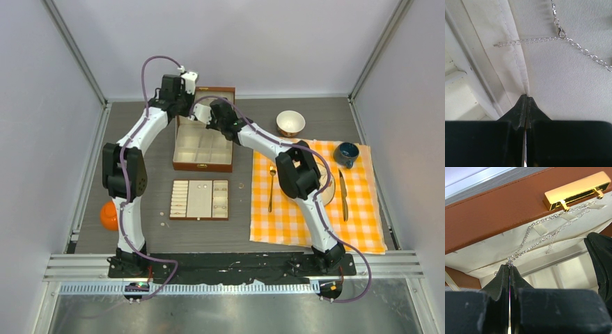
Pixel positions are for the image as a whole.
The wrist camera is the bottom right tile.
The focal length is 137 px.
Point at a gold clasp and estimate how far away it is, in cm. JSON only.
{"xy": [576, 189], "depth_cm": 6.7}
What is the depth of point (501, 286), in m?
0.09
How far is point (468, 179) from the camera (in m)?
0.30
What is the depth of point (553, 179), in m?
0.07
